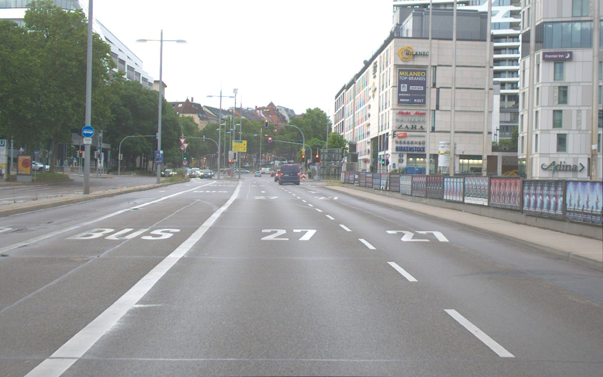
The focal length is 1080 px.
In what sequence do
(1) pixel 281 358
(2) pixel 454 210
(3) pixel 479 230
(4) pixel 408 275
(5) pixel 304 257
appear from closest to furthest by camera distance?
(1) pixel 281 358, (4) pixel 408 275, (5) pixel 304 257, (3) pixel 479 230, (2) pixel 454 210

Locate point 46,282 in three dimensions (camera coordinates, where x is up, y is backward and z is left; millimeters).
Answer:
(-1286, -14189, 3339)

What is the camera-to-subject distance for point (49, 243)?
69.3 feet

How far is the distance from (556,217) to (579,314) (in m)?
14.9

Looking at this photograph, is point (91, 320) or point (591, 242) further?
point (591, 242)

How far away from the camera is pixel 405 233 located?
25.0 metres

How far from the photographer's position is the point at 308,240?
2241 cm

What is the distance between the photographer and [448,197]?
4120 centimetres

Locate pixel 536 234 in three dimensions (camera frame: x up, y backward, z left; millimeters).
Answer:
(-1061, -23000, -5060)

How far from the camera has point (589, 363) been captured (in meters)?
8.50

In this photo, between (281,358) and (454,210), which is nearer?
(281,358)

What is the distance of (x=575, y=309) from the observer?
1188 cm

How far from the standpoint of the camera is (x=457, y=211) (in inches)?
1368

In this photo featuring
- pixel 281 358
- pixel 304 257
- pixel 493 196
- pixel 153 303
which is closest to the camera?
pixel 281 358

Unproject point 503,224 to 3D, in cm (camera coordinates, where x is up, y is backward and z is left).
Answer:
(-99, -2717, -516)

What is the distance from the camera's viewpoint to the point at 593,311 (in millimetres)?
11692

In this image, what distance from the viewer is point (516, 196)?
2989cm

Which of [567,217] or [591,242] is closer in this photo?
[591,242]

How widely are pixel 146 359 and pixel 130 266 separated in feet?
26.4

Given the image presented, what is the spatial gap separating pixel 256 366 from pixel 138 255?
10.3 meters

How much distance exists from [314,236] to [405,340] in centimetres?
1445

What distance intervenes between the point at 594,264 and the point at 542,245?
11.6 ft

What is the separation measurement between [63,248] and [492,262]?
304 inches
